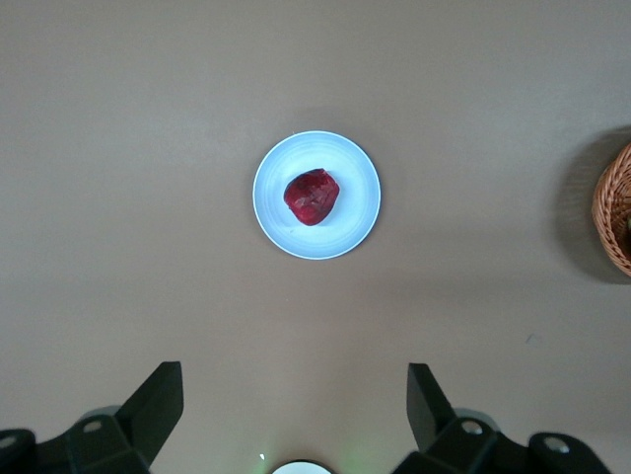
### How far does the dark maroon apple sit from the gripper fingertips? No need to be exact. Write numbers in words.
Forty centimetres.

